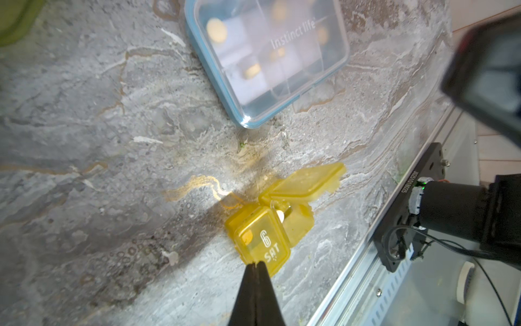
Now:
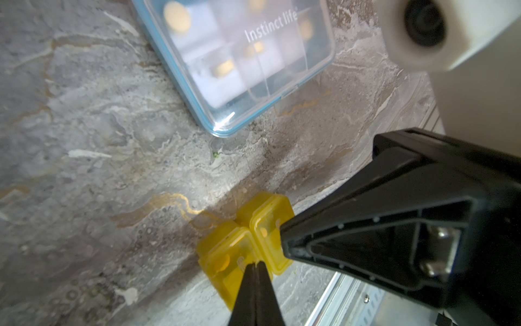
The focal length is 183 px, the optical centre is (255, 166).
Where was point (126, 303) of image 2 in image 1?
[169, 264]
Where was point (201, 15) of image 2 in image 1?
[235, 27]
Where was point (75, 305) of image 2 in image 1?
[133, 259]
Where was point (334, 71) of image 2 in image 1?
[348, 71]
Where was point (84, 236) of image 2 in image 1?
[142, 205]
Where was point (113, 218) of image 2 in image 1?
[163, 192]
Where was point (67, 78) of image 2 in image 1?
[135, 81]
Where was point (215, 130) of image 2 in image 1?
[244, 123]
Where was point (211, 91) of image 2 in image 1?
[241, 90]
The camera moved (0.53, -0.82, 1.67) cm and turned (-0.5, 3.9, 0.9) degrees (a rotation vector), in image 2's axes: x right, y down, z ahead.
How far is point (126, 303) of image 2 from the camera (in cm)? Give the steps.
Same point in image 1: (169, 264)
Lens distortion: small, but non-square pixels can throw off triangulation
Depth by eye ≈ 8.8 cm
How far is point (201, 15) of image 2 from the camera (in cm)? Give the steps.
Same point in image 1: (235, 27)
Lens distortion: small, but non-square pixels can throw off triangulation
Depth by eye ≈ 7.7 cm
